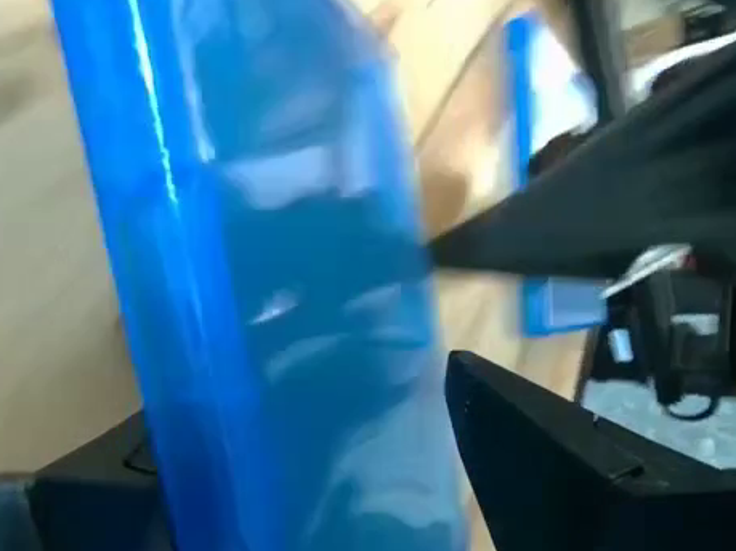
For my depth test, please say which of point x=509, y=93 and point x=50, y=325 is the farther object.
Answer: Point x=509, y=93
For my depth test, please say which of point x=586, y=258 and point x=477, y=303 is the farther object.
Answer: Point x=477, y=303
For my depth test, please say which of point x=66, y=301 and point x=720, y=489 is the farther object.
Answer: Point x=66, y=301
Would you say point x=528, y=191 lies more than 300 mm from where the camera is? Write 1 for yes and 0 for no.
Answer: 0
